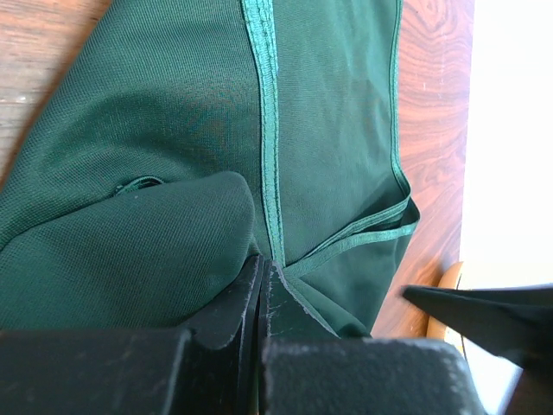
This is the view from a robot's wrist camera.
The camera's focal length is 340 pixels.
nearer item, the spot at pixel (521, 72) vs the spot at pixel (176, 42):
the spot at pixel (176, 42)
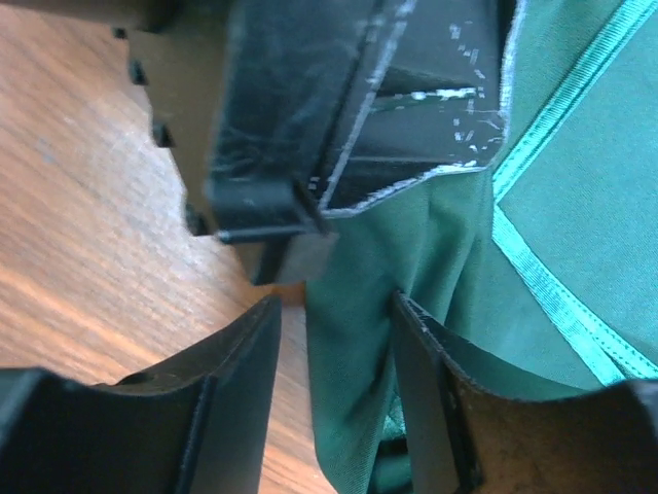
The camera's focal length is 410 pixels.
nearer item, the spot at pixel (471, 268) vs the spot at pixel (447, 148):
the spot at pixel (447, 148)
